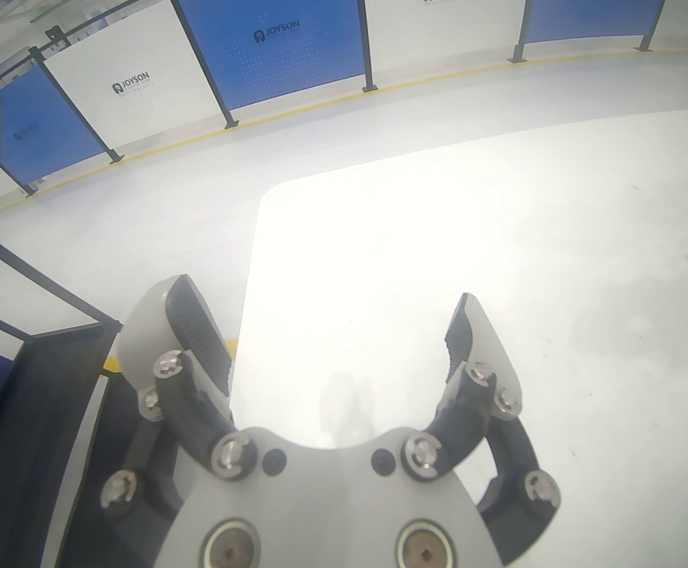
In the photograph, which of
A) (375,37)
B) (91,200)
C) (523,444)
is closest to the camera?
(523,444)

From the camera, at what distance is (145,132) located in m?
2.67

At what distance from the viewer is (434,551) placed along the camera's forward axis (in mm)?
46

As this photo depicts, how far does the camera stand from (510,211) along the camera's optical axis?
324 mm

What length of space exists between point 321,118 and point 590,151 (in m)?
2.40

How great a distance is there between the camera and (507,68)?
88.03 inches

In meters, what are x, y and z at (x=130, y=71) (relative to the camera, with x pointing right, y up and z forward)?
(-1.899, 1.979, 2.194)

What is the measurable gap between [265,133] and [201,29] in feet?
3.11

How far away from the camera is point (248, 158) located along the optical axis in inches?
85.25

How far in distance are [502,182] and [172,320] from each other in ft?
1.41

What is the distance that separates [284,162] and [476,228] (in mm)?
1983

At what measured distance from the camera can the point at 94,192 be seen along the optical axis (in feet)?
8.27

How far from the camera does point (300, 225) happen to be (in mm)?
397

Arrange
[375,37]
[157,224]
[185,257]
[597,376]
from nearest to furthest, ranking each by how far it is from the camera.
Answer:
[597,376] < [185,257] < [157,224] < [375,37]

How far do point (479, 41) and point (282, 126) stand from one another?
1.99m

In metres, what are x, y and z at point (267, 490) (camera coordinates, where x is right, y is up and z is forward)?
(-0.015, -0.046, 0.055)

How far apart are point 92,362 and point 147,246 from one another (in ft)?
4.51

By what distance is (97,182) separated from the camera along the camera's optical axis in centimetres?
265.9

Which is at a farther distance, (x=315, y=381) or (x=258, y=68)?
(x=258, y=68)

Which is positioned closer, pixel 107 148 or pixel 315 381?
pixel 315 381

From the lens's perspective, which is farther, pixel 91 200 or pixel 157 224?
pixel 91 200

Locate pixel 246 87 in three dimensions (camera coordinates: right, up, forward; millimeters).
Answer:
(-844, 1896, 2410)

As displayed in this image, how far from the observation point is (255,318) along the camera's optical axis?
0.31 metres
